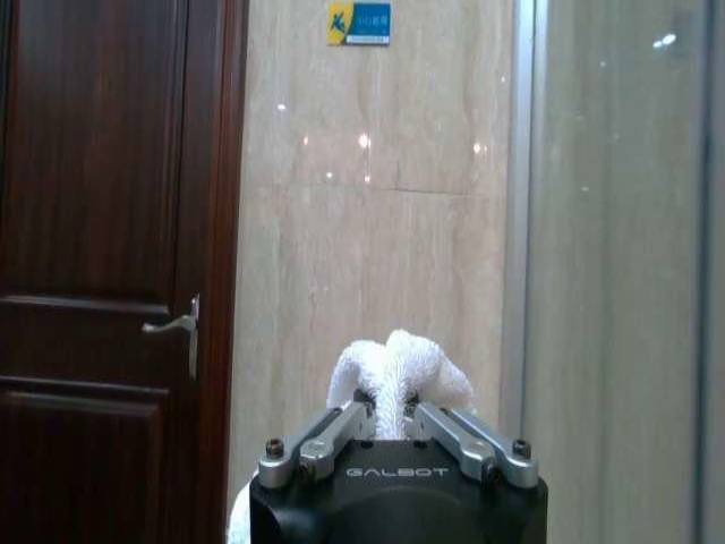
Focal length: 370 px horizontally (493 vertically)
- please estimate depth for point x=560, y=240
Round it.
- 25 inches
- What's the distance to the towel at pixel x=397, y=368 from the camera position? Round it.
- 7 inches
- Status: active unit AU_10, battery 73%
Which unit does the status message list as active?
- AU_10
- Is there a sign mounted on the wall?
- Yes, there is a small sign near the top of the wall.
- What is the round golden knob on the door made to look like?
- It's a silver lever handle, not a round golden knob.
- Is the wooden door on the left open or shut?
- Shut
